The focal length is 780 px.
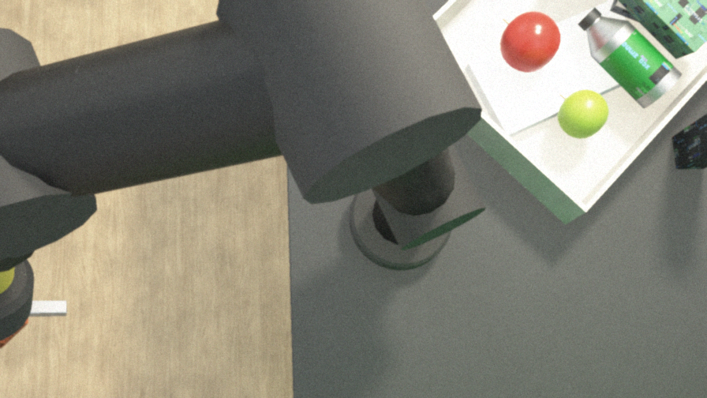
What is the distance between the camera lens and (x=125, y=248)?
1574 mm

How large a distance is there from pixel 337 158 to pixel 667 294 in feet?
2.55

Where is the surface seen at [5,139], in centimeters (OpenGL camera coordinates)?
(-17.8, 3.0, -39.9)

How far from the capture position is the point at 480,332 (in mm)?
963

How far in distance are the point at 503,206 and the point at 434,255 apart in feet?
0.40

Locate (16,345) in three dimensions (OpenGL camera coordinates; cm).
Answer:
(-65.5, -28.5, -151.8)

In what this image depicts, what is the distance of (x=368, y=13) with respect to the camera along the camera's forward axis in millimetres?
347

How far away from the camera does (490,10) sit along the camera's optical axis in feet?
3.48

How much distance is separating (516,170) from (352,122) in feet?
2.24

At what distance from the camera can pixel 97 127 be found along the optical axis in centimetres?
38.7

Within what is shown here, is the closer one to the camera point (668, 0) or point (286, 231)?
point (668, 0)

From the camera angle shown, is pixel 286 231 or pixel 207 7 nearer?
pixel 286 231

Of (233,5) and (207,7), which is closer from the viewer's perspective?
(233,5)

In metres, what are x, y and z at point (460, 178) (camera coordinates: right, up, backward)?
(0.106, 0.021, -0.772)

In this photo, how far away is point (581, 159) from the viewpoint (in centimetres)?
101.9

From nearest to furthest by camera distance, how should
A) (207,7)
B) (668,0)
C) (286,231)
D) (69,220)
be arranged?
(69,220), (668,0), (286,231), (207,7)

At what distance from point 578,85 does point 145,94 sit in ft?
2.48

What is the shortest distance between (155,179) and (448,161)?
0.30 m

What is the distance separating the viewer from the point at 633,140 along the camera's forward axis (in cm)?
103.0

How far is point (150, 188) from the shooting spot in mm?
1606

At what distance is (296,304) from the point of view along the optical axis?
957 millimetres

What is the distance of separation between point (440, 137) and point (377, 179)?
0.05 meters

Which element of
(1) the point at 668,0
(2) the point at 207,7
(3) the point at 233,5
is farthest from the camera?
(2) the point at 207,7
